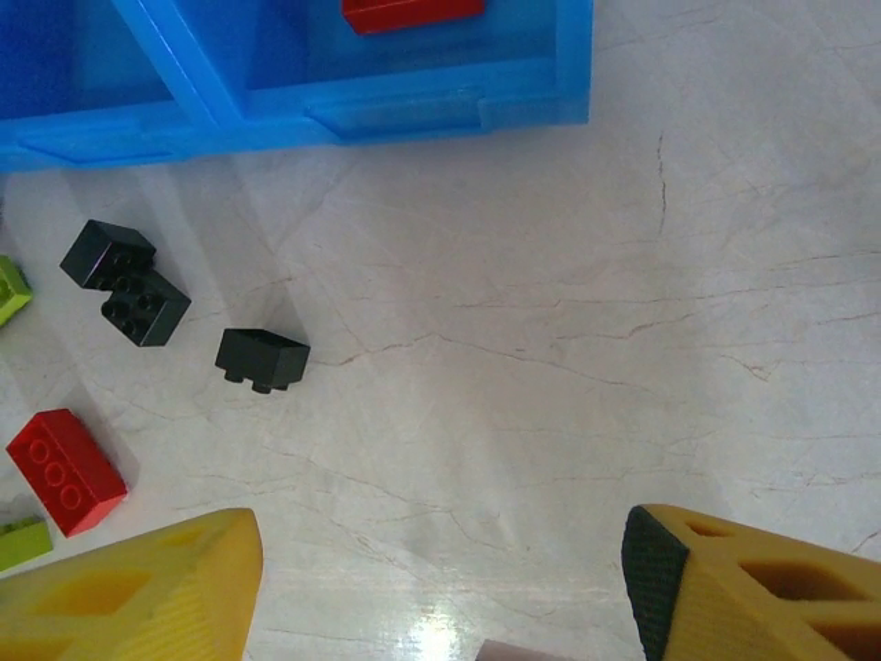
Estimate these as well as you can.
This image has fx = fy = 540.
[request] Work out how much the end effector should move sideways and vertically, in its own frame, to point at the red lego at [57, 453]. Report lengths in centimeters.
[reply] Left by 21.1 centimeters, down by 11.8 centimeters
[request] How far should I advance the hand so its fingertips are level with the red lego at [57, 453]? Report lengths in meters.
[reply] 0.167 meters
